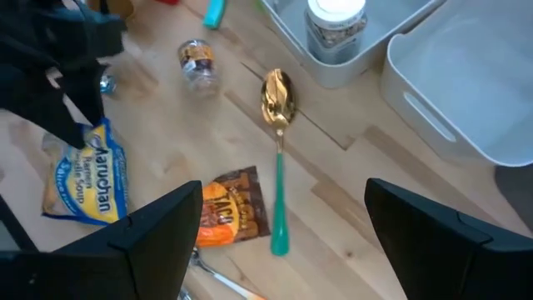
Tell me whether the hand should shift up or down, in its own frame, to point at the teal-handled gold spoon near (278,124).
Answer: down
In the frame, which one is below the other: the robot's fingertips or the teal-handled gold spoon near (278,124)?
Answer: the robot's fingertips
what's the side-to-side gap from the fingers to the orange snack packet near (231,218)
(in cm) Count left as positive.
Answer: 4.8
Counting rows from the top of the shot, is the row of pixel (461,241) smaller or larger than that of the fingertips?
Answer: larger
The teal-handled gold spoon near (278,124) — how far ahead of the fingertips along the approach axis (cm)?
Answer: 20.0
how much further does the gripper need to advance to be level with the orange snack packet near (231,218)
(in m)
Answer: 0.164
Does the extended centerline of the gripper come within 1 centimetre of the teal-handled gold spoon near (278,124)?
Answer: no
